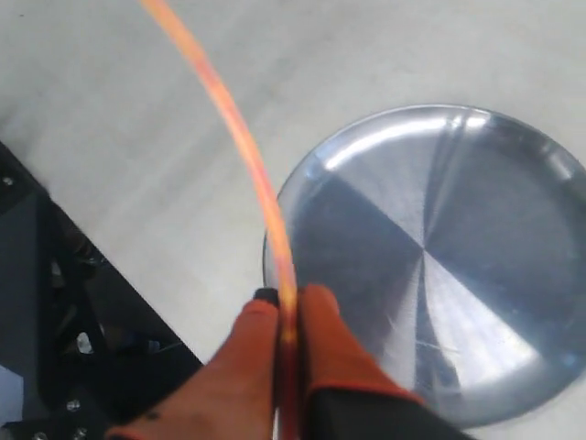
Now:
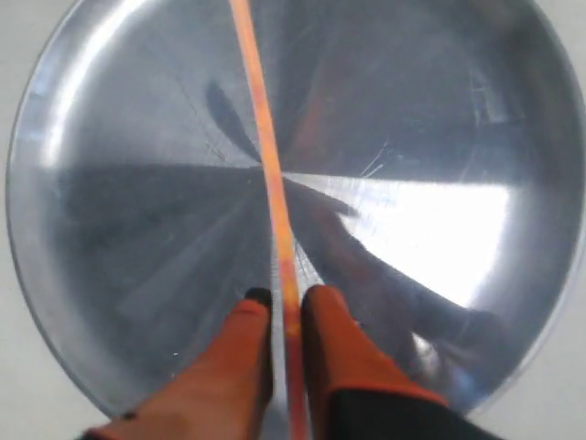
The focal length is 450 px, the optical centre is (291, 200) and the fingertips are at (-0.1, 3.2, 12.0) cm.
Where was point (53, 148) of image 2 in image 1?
[326, 165]
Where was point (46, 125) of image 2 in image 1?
[328, 156]
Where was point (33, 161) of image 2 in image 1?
[315, 164]
